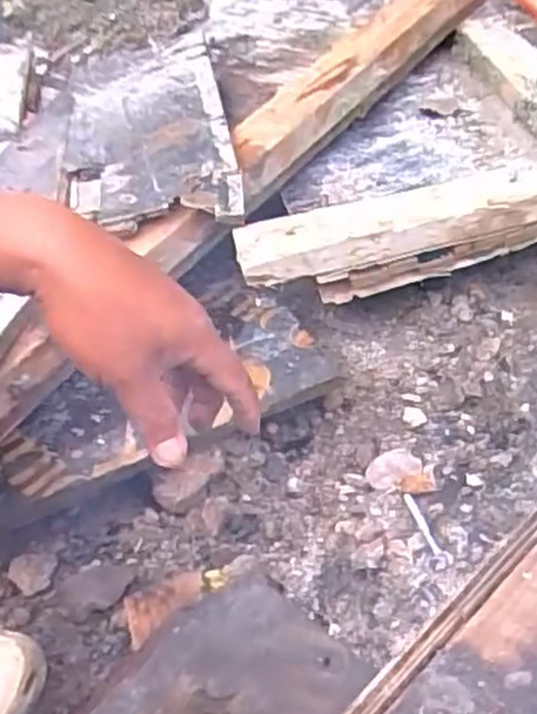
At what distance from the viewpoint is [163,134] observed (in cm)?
100.5

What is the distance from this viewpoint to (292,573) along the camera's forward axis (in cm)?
73.3

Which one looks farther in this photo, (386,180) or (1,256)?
(386,180)

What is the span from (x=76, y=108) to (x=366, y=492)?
2.308 ft

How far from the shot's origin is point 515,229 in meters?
0.871

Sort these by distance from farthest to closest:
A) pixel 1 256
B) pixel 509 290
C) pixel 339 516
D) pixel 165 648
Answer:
pixel 509 290 > pixel 339 516 > pixel 165 648 > pixel 1 256

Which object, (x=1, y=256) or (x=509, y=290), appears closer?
(x=1, y=256)

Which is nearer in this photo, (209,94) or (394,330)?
(394,330)

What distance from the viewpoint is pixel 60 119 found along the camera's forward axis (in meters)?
1.152

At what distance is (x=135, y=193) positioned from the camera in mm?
928

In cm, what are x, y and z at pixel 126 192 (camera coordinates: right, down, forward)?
(-15.7, -18.8, 93.8)

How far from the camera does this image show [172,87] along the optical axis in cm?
110.0

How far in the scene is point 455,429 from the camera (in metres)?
0.824

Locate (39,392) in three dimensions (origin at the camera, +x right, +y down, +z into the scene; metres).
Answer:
(-0.228, 0.040, 0.830)

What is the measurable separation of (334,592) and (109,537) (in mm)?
247

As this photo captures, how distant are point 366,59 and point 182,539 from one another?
0.673 meters

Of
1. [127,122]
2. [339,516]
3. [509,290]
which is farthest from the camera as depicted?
[127,122]

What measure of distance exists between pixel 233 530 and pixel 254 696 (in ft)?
0.695

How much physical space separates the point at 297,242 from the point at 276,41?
0.565 metres

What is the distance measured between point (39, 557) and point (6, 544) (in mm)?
37

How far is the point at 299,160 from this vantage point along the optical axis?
39.63 inches

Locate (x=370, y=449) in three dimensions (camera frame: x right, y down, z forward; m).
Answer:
(0.113, 0.101, 0.814)

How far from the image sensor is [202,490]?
2.700 ft
